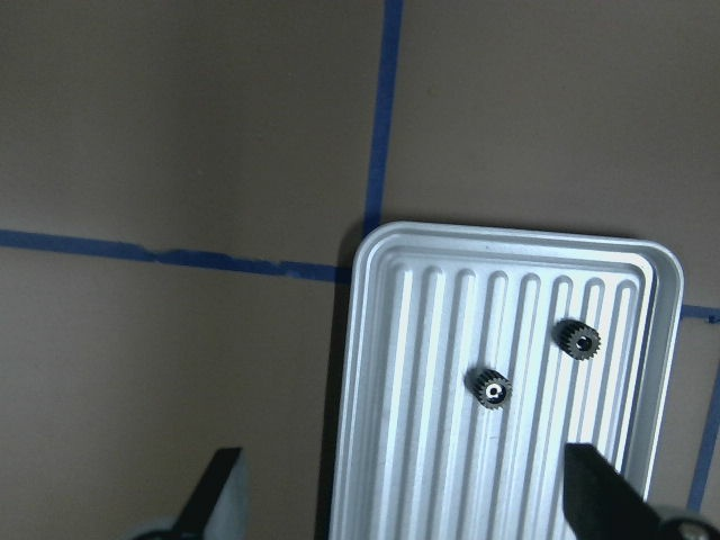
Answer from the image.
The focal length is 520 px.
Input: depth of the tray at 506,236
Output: 31.1 cm.
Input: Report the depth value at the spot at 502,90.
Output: 30.8 cm.
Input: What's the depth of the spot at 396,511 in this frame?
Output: 33.9 cm.
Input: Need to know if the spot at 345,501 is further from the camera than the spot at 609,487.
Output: Yes.
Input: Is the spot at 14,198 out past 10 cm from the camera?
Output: Yes.
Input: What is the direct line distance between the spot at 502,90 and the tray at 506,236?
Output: 8.6 cm.
